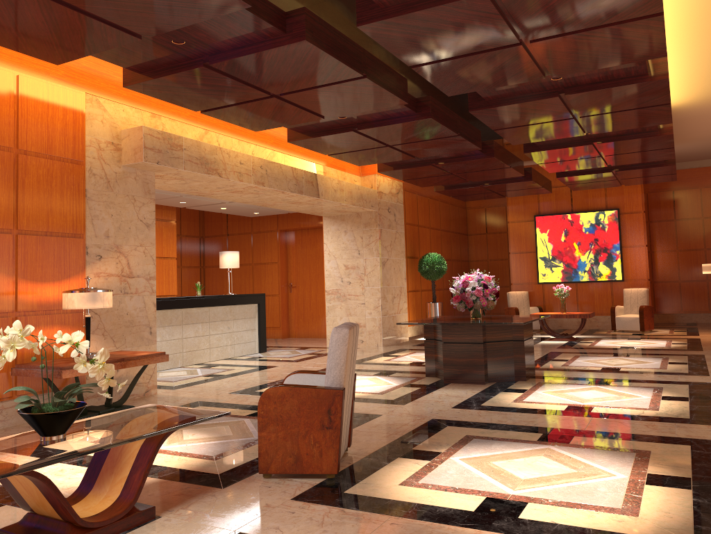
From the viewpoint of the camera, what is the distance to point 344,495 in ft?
11.9

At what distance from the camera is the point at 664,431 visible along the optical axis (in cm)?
487

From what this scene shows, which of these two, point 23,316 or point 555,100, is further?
point 555,100

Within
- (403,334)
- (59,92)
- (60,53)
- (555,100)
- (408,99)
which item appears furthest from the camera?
(403,334)

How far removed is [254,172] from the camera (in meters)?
8.94

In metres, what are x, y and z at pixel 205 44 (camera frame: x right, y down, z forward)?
(-1.31, -1.73, 5.38)

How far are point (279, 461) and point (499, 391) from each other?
364 cm

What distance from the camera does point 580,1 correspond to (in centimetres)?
457

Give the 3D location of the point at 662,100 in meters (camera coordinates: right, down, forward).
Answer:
(3.61, -1.67, 7.24)

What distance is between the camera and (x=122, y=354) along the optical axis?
6.38m

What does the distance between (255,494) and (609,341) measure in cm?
998

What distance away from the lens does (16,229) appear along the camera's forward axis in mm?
6034

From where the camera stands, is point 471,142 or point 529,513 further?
point 471,142

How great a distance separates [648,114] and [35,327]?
755 cm

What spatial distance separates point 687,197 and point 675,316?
10.1 feet

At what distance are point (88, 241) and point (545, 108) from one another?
5500 mm

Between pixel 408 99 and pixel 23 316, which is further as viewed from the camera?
pixel 408 99

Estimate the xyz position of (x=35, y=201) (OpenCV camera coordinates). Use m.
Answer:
(-3.23, -0.41, 6.21)

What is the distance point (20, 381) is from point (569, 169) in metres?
9.57

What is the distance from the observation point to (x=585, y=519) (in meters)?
3.14

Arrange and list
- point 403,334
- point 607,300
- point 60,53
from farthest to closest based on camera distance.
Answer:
1. point 607,300
2. point 403,334
3. point 60,53

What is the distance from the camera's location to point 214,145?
8.20 meters

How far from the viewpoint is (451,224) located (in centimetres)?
1745
